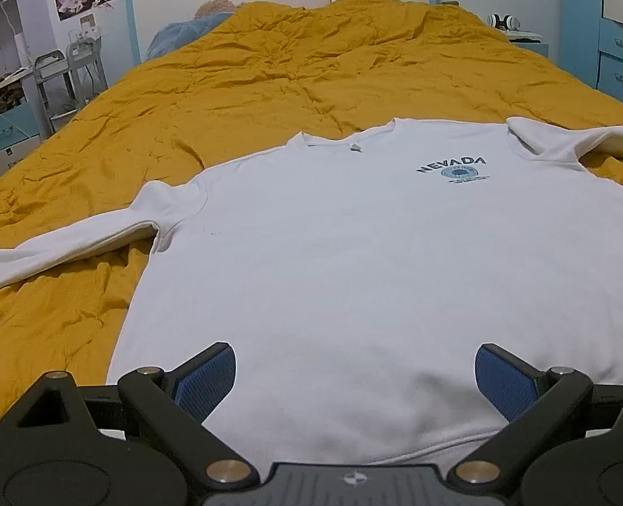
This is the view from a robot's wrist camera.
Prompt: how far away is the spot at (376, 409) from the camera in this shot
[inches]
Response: Around 9 inches

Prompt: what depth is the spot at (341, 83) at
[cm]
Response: Around 92 centimeters

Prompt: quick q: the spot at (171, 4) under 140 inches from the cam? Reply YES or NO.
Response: YES

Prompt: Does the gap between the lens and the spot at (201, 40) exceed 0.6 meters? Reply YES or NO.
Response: YES

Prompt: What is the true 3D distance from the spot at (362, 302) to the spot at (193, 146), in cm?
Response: Around 54 centimeters

